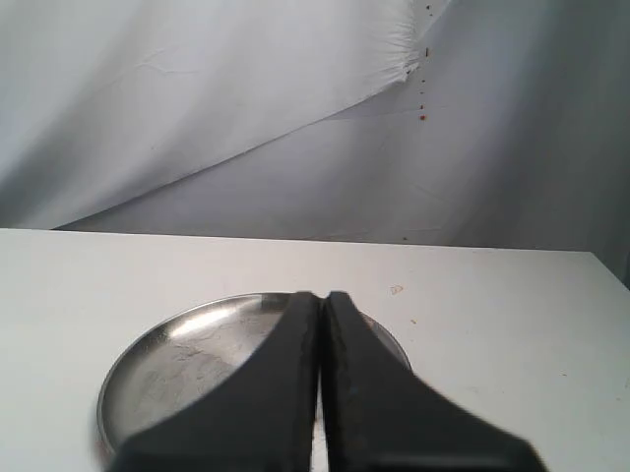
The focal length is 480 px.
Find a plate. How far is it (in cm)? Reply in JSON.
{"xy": [187, 360], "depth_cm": 46.3}
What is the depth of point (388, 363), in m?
0.085
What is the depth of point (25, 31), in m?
0.827
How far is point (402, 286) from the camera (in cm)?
60.5
